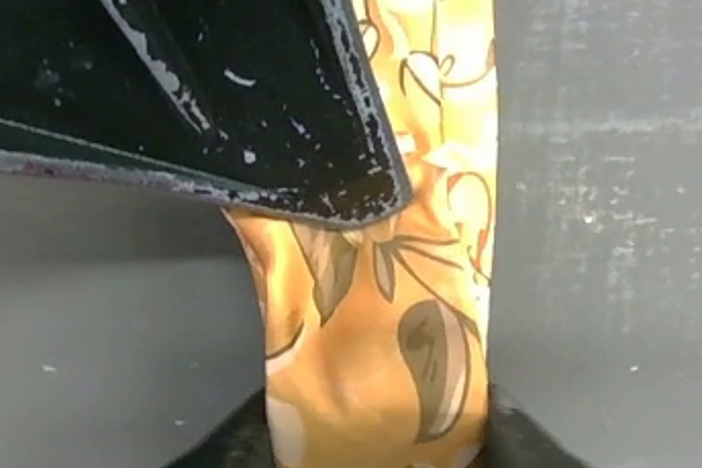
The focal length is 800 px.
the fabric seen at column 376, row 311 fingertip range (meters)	0.030
